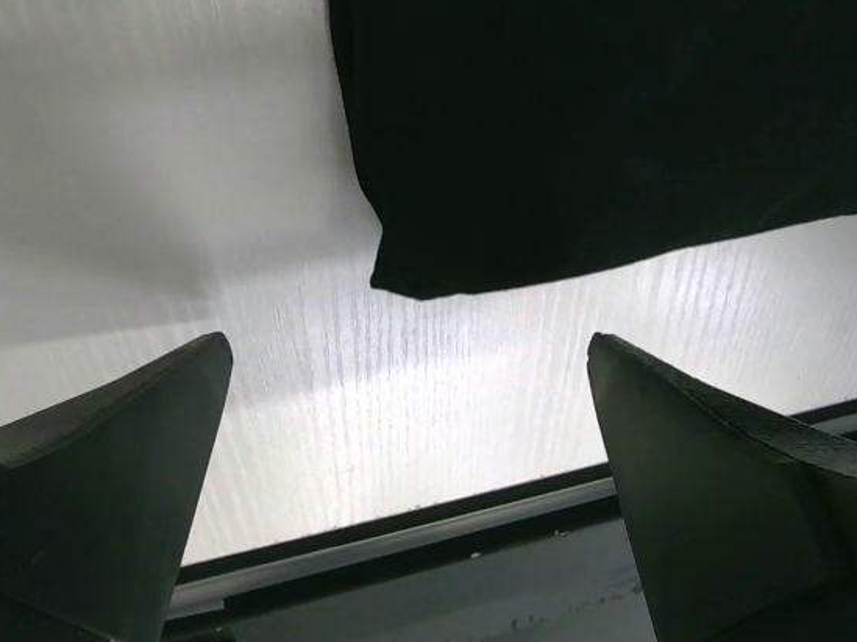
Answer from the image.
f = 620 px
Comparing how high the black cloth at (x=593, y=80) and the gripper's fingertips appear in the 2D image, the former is higher.
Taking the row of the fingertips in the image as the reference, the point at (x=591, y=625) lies below it.
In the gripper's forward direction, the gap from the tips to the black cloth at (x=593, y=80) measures 4.8 cm.
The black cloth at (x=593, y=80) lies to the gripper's right.
